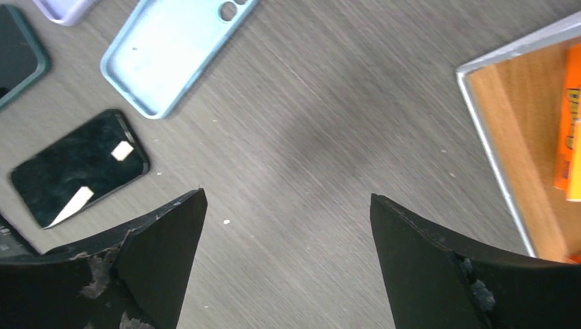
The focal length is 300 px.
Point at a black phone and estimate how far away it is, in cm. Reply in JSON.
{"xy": [95, 159], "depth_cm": 28.7}
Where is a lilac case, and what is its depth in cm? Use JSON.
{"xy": [67, 15], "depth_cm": 26.7}
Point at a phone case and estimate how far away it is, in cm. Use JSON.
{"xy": [172, 37], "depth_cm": 26.0}
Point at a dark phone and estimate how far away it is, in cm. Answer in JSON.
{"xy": [25, 65], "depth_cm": 28.0}
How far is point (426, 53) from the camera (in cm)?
23.6
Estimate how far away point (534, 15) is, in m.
0.22
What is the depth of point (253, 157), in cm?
27.1
